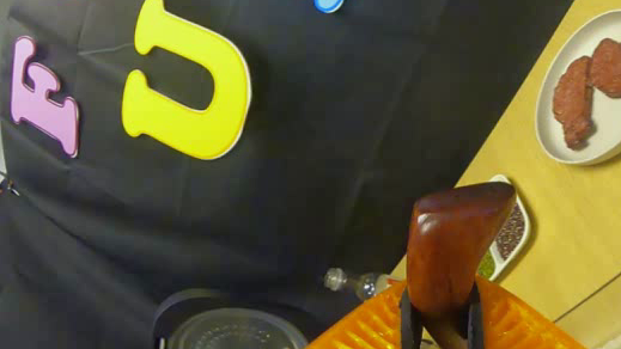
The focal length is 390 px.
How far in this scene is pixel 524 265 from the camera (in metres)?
0.424

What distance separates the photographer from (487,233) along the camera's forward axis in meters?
0.099

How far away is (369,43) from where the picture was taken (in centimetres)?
64.5

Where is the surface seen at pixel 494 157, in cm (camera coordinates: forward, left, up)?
(58.4, -30.2, 2.8)

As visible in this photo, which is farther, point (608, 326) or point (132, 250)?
point (132, 250)

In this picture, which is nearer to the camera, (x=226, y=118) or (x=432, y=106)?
(x=432, y=106)

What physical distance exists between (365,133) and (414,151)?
10.4 centimetres

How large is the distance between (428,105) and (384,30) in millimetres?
180

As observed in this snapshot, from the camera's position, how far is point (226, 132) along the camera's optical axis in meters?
0.765

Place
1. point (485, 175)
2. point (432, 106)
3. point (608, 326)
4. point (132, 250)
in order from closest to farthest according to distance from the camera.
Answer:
1. point (608, 326)
2. point (485, 175)
3. point (432, 106)
4. point (132, 250)

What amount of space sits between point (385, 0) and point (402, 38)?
0.278ft

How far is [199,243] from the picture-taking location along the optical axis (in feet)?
3.104

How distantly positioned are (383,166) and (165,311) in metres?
0.517

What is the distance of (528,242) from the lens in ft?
1.404

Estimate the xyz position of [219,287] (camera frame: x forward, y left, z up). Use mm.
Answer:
(1011, 270, -351)

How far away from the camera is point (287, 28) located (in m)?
0.663

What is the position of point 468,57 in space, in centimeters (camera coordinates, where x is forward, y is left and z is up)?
(61.6, -27.7, 23.7)

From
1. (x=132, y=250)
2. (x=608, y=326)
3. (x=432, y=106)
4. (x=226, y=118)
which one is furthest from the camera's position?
(x=132, y=250)

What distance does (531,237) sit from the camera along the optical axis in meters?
0.424

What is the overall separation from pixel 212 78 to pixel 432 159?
0.472m

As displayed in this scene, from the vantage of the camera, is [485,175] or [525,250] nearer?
[525,250]

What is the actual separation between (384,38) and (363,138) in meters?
0.218

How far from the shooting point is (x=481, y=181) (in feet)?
1.992
